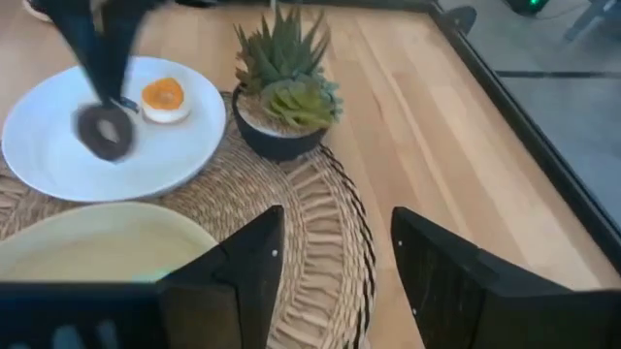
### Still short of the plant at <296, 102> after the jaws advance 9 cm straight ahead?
Yes.

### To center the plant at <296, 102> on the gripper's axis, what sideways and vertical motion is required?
2.4 cm to the left, 1.6 cm up.

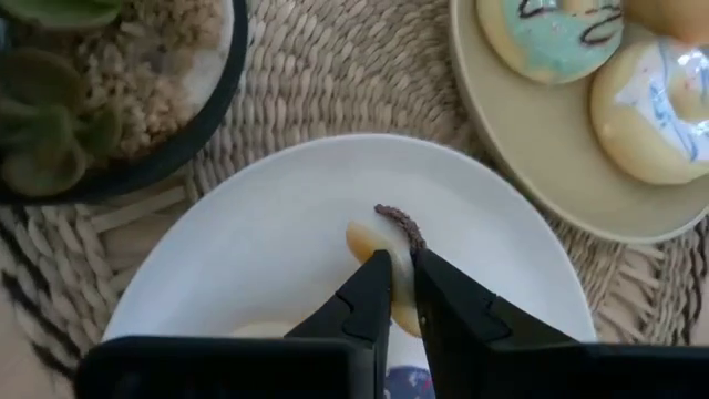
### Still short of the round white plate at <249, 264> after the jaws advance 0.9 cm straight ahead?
Yes.

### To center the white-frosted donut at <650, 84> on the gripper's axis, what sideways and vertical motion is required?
14.2 cm to the right, 5.0 cm up.

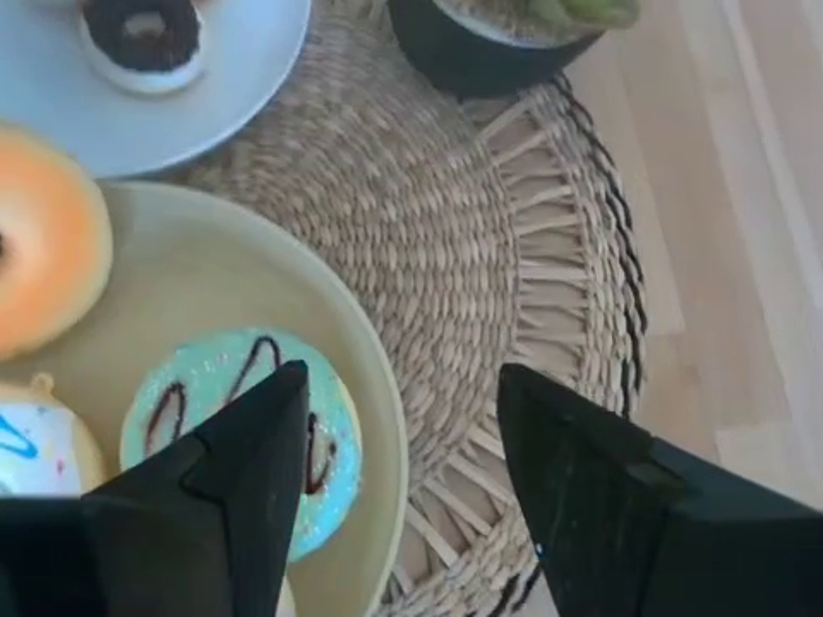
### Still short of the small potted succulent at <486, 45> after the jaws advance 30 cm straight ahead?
No.

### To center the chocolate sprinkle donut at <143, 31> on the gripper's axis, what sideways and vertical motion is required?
9.7 cm to the left, 8.2 cm up.

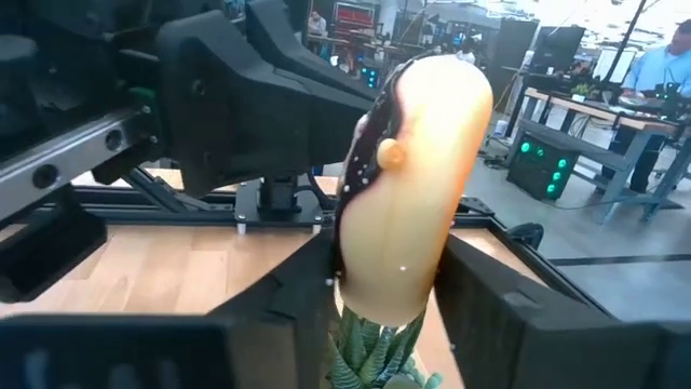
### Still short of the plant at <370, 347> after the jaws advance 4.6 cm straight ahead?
Yes.

